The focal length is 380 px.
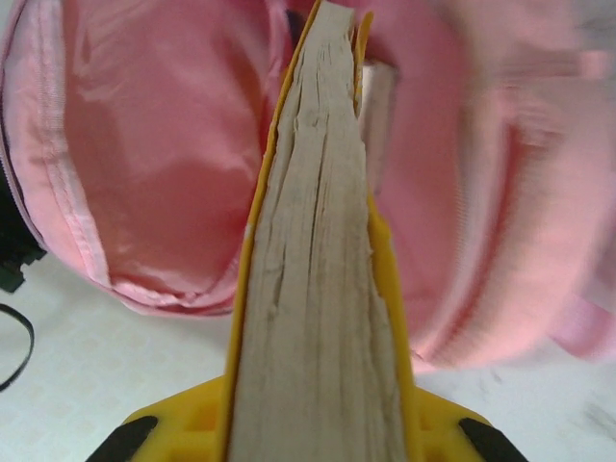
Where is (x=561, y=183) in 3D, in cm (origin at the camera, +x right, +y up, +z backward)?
(9.2, 1.8, -13.6)

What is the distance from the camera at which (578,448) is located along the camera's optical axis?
0.186 m

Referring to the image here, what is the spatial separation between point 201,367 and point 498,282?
0.650m

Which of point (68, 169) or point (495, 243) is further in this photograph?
point (68, 169)

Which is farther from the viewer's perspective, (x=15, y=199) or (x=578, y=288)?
(x=15, y=199)

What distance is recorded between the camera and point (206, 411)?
0.243 feet

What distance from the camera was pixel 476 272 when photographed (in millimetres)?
160

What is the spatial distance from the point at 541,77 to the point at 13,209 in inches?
10.62

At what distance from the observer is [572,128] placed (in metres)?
0.135

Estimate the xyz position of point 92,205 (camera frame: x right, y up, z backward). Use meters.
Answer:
(-0.128, 0.017, -0.224)

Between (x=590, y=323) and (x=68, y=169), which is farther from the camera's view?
(x=68, y=169)

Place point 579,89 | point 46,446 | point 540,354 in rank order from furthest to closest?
point 46,446 > point 540,354 > point 579,89

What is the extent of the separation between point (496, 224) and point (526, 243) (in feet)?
0.042

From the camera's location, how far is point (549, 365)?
201 millimetres

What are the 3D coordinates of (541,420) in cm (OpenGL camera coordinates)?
(12.8, -10.2, -20.6)

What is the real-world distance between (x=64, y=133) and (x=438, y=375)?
0.981ft

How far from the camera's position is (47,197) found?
211 millimetres

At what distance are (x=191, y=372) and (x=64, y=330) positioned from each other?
0.224 m

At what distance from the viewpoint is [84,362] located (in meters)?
0.636

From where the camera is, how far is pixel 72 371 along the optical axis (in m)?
0.629

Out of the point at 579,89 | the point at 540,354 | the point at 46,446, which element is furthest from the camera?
the point at 46,446

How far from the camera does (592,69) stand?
0.463 ft

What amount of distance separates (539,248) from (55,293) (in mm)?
722
